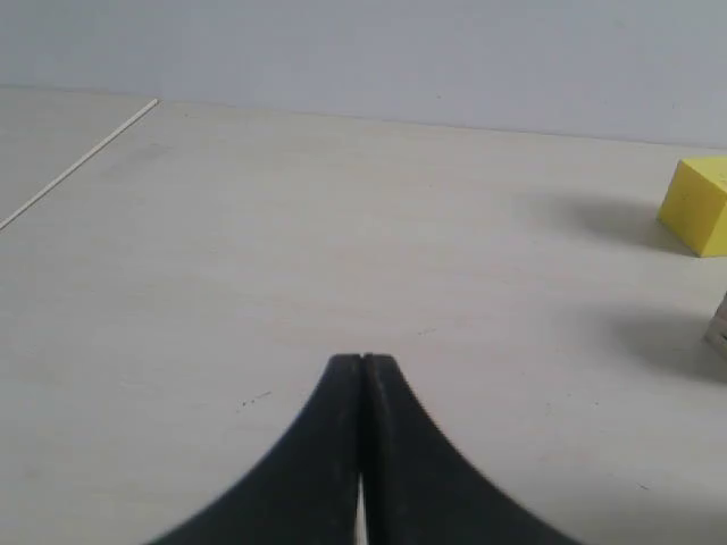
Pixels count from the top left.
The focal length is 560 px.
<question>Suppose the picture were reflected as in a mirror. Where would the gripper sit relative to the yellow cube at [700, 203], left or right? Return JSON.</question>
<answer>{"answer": "right"}</answer>
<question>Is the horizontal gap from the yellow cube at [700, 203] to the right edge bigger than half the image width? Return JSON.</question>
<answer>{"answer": "no"}</answer>
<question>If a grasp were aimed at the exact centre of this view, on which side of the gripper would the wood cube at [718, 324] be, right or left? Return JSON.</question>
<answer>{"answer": "right"}</answer>
